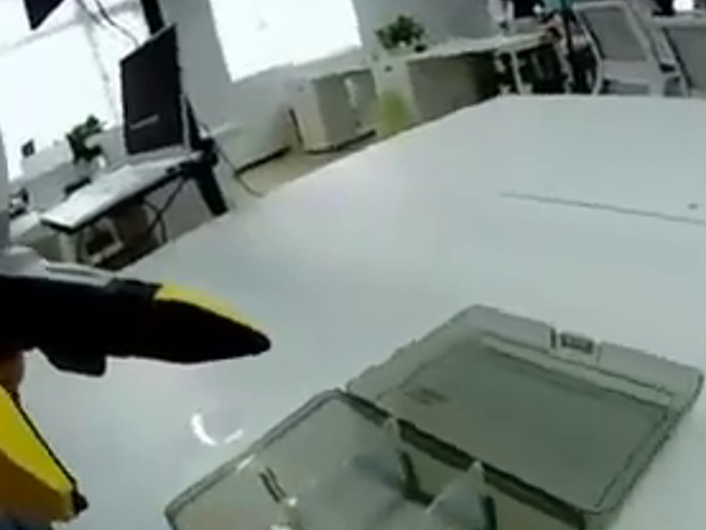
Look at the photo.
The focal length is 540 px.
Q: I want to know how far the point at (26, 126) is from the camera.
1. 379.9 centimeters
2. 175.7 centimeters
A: 1
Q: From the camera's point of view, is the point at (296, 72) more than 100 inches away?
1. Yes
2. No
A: 1
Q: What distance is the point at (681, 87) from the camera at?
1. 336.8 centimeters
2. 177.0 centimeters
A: 2
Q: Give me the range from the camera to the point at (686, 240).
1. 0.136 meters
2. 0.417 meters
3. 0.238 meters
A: 2
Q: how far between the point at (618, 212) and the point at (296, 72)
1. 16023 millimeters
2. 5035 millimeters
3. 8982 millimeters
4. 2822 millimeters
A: 2
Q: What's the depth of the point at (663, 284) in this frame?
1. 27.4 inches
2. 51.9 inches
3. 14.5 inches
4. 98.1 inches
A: 3
